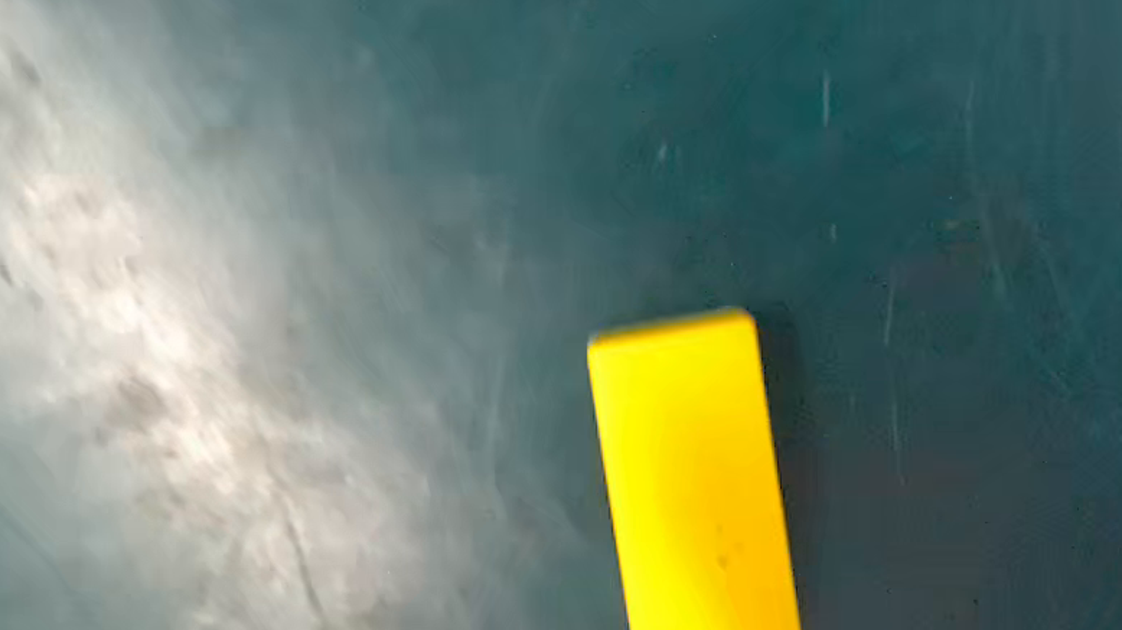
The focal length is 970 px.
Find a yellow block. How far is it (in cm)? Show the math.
Location: (698, 509)
Edge pixels: (613, 523), (783, 496)
Apparent size = √((783 - 613)² + (523 - 496)²) = 172 px
True size ≈ 3.0 cm
Distance = focal length · true size / apparent size = 970 · 3.0 / 172 = 16.9 cm
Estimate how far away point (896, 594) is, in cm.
18.5
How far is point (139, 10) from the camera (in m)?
0.170
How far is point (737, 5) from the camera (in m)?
0.180
